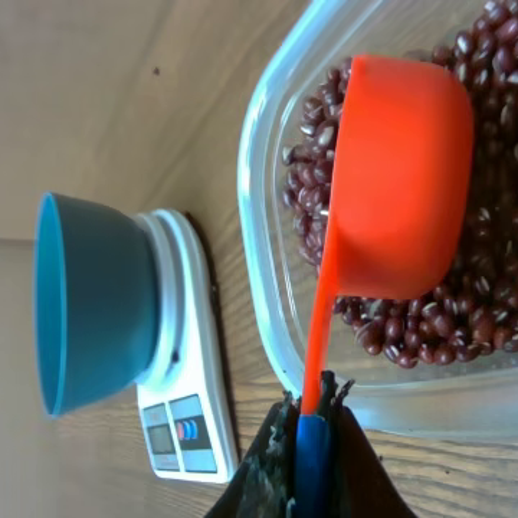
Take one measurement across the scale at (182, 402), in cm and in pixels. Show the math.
Real size ≈ 20.8 cm
Edges: (153, 212), (195, 479)
Size in the image = sqrt((195 - 153)^2 + (479 - 212)^2) = 270 px
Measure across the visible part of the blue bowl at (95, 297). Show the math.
Real size ≈ 14.0 cm
Edges: (96, 203), (96, 400)
Size in the image = 400 - 203 = 197 px
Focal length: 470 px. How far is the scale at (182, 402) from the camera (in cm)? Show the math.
Depth = focal length * real size / size in the image = 470 * 20.8 / 270 = 36.2 cm
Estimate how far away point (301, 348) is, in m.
0.147
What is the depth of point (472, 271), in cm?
13.5
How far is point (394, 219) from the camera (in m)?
0.098
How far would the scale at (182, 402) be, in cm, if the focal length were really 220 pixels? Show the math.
Depth = focal length * real size / size in the image = 220 * 20.8 / 270 = 16.9 cm
